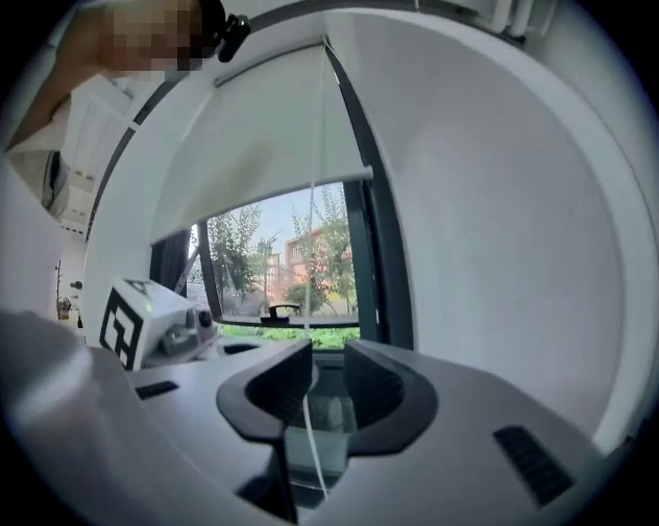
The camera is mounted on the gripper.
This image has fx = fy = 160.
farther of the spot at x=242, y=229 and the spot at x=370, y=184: The spot at x=242, y=229
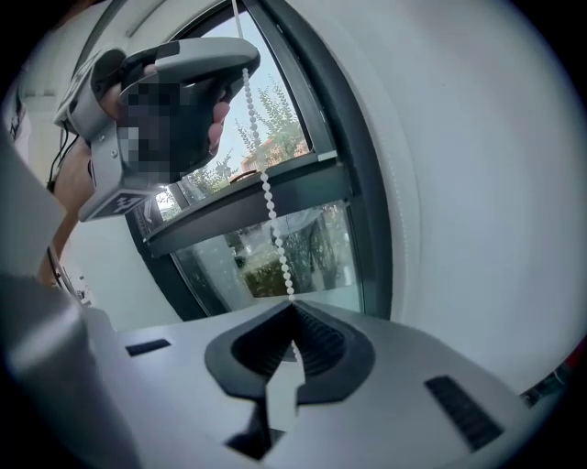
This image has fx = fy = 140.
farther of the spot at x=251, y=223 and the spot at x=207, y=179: The spot at x=207, y=179
